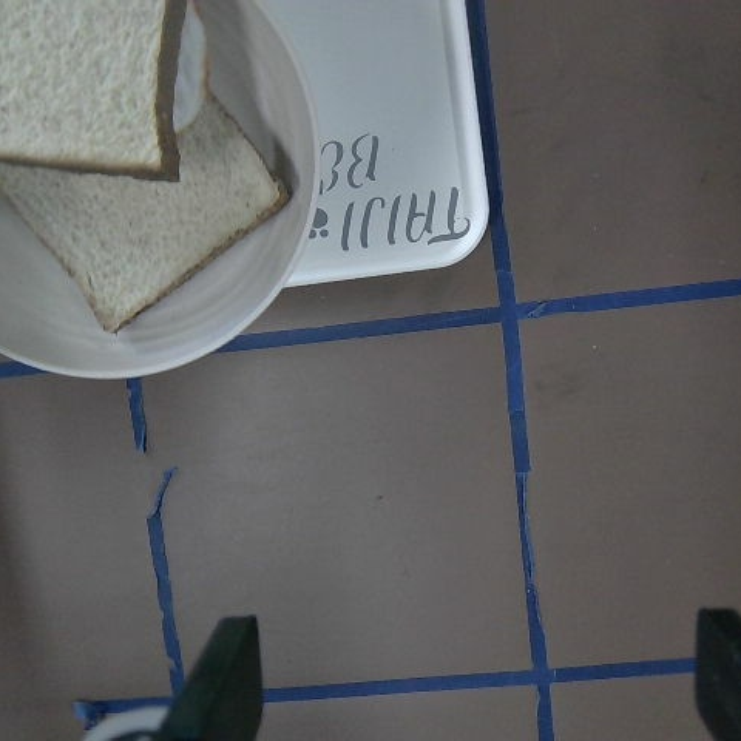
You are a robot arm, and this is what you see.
How far does the hand need to go straight ahead to be even with the bread located at x=130, y=238? Use a full sentence. The approach depth from the fingertips to the bread located at x=130, y=238 is about 6.5in.
Aligning with the bread located at x=130, y=238. Lateral correction? Vertical correction? Use a full sentence. Aiming the tool tip at the bread located at x=130, y=238 without moving forward requires 5.5in to the left and 3.8in up.
